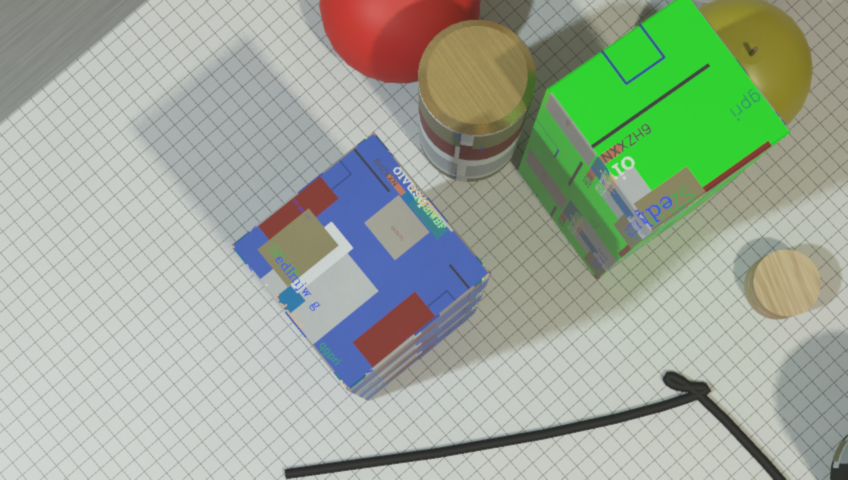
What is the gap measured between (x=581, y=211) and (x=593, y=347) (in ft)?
0.35

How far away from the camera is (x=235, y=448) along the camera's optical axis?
0.77 m

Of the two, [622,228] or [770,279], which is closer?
[622,228]

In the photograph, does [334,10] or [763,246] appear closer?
[334,10]

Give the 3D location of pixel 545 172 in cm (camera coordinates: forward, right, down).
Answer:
(71.8, 5.9, -3.3)

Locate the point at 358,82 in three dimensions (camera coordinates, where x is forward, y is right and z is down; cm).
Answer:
(79.5, -3.5, -8.5)

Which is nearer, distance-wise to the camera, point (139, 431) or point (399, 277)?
point (399, 277)

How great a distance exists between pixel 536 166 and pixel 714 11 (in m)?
0.12

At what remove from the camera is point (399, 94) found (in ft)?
2.60

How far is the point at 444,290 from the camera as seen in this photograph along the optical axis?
57.2 centimetres

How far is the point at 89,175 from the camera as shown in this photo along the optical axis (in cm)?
78.8

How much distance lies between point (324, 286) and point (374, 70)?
203 mm

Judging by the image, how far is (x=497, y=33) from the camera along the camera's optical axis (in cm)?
66.0

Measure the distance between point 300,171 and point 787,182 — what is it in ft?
0.85

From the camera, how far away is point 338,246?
1.885 ft

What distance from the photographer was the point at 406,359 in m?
0.68

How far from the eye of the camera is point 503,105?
2.153 ft
